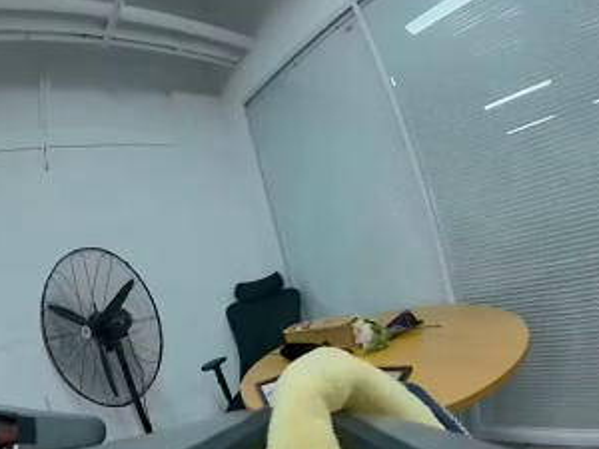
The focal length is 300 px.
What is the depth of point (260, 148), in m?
2.005
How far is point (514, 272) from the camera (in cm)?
106.2
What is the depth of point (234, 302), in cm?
195.7
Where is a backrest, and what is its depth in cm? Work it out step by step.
Pixel: (266, 306)
Opposite edges: (232, 330), (300, 315)
Span in the image = sqrt((300 - 232)^2 + (330 - 315)^2) = 70 px
Actual span ≈ 45.2 cm
Depth = focal length * actual span / span in the image = 300 * 45.2 / 70 = 193.7 cm
